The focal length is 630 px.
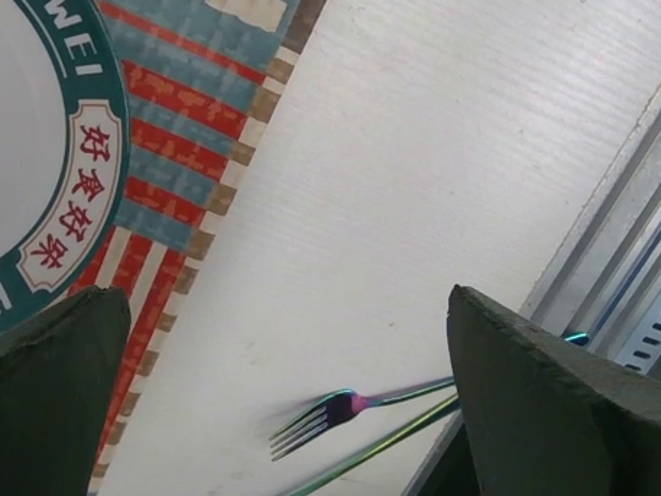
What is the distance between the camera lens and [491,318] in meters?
0.121

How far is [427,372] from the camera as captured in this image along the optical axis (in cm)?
38.0

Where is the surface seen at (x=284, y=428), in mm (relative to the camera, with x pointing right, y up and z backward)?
(-27, -103, -364)

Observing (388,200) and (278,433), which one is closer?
(388,200)

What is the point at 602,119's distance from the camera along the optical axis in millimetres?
340

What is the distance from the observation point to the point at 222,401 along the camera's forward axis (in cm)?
34.4

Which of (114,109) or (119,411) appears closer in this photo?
(114,109)

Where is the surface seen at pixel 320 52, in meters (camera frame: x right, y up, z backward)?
(-0.005, 0.087, -0.277)

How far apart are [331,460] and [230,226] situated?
0.564ft

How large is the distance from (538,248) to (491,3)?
0.465ft

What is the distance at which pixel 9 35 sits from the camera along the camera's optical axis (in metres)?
0.228

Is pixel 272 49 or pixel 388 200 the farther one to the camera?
pixel 388 200

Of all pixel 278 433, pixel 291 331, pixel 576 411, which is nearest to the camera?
pixel 576 411

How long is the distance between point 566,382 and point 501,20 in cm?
24.7

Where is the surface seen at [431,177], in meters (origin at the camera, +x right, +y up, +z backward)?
(0.051, 0.036, -0.323)

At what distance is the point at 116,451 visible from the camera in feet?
1.106

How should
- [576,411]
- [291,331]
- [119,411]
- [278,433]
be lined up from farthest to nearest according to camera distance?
[278,433] → [291,331] → [119,411] → [576,411]

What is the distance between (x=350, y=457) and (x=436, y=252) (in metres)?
0.142

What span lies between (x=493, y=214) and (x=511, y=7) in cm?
10.7

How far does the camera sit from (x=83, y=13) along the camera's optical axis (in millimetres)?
222

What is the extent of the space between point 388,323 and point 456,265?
0.162 feet

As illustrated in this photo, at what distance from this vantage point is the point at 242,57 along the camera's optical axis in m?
0.263

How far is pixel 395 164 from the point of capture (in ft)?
1.026
